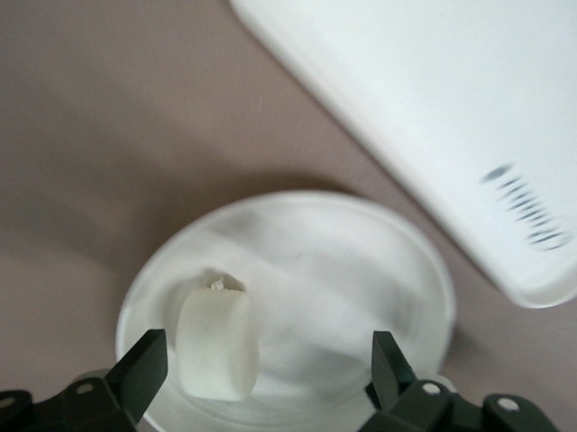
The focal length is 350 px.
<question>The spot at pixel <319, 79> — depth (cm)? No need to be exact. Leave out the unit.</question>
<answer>17</answer>
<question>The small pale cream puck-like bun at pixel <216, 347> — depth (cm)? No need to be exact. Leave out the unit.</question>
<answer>17</answer>
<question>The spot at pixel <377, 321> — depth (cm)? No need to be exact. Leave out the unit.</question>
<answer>23</answer>
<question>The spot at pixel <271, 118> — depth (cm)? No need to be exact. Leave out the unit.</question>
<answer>18</answer>
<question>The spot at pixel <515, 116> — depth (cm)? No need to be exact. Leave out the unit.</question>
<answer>19</answer>
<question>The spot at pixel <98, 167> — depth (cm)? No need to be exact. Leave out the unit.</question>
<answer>18</answer>
